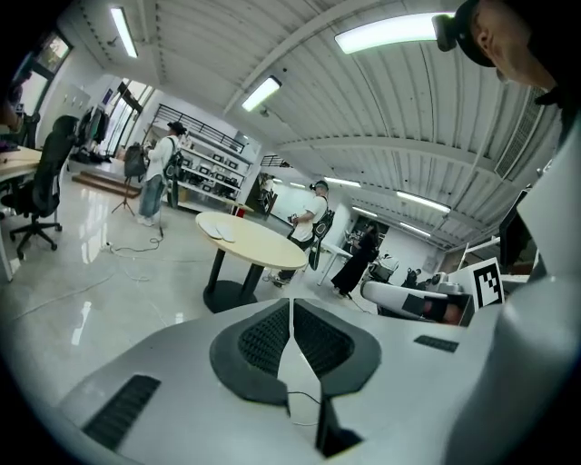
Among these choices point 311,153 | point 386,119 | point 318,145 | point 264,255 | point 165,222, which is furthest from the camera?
point 311,153

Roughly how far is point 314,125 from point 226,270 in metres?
3.215

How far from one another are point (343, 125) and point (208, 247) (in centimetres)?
324.4

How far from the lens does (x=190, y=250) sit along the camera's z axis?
1.720 m

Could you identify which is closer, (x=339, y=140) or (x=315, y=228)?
(x=315, y=228)

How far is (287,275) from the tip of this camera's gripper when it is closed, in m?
2.071

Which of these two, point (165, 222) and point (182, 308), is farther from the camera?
point (165, 222)

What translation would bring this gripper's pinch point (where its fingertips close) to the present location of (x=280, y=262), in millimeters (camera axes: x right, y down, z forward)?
(-80, 140, 764)

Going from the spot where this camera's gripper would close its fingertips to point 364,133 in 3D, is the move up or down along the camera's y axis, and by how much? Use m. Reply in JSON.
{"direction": "up", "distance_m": 1.859}

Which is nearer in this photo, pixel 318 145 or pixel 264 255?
pixel 264 255

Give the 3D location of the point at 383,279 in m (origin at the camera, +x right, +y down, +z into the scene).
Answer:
(2.801, 1.448, 3.648)

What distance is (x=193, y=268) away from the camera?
1.425m

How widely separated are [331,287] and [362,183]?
3.373m

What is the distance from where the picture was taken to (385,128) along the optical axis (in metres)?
1.647

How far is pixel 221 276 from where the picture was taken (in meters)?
1.571

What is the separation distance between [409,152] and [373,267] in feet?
11.829

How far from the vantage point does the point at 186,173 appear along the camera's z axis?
9.332ft

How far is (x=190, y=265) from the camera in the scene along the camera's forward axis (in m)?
1.431

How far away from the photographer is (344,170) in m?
3.955

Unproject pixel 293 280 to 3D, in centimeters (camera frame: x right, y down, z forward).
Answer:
(2.8, 88.1, 243.8)

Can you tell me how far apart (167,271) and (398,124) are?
354.8 cm

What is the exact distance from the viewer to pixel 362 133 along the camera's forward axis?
2.064 m

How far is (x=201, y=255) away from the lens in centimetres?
175.2

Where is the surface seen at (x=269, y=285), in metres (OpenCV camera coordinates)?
(-0.336, 0.784, 1.921)

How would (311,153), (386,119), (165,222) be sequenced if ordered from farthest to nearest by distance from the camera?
1. (311,153)
2. (165,222)
3. (386,119)

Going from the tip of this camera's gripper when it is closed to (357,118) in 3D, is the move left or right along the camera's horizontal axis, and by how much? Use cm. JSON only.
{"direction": "right", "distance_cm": 107.1}

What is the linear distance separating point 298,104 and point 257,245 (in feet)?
8.894
